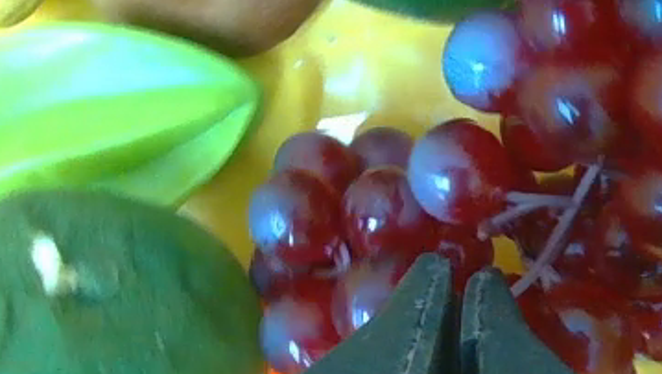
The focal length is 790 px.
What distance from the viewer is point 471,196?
0.14m

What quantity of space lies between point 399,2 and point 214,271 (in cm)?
6.9

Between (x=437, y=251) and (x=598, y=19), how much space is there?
53mm

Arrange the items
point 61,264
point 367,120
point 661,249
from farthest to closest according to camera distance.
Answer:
1. point 367,120
2. point 61,264
3. point 661,249

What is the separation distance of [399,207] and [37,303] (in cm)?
6.7

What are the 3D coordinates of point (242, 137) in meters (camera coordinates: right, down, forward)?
(-0.022, -0.013, 0.217)

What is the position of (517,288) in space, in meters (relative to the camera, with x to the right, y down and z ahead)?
(0.033, 0.018, 0.138)

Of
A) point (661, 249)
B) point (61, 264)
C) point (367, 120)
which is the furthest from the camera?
point (367, 120)

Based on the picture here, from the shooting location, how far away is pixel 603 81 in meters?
0.12

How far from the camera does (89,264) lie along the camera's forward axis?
16.2cm

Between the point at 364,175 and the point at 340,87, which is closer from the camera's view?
the point at 364,175

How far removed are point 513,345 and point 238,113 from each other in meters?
0.13

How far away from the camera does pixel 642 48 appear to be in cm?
12.2

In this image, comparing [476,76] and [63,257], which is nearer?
[476,76]

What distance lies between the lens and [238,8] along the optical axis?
0.689ft

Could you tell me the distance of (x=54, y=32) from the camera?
7.99 inches

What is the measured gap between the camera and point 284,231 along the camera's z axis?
0.17 metres

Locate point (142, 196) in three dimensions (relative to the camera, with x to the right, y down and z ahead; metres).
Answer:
(-0.044, 0.002, 0.206)

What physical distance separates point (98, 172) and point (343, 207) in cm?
6.9

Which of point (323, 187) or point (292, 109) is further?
point (292, 109)

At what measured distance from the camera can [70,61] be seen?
0.20 m

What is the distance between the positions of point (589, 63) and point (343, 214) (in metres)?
0.06

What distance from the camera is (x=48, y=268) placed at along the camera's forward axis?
16.0 centimetres
